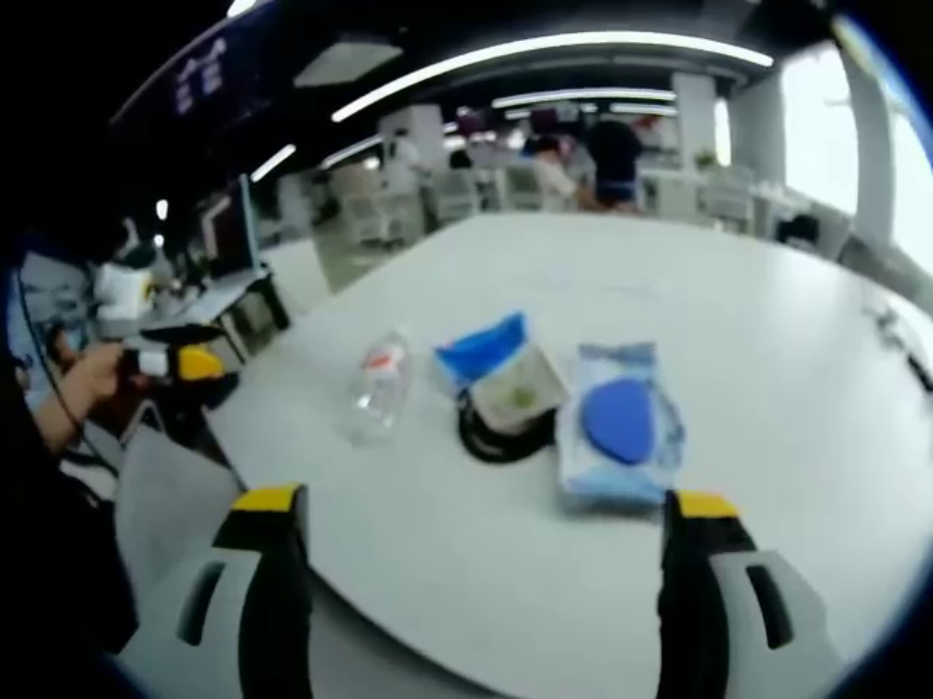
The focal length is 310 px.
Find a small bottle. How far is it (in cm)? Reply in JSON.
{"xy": [381, 386], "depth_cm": 32.9}
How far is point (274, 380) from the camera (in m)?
0.46
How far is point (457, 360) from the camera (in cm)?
38.0
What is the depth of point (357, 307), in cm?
63.5
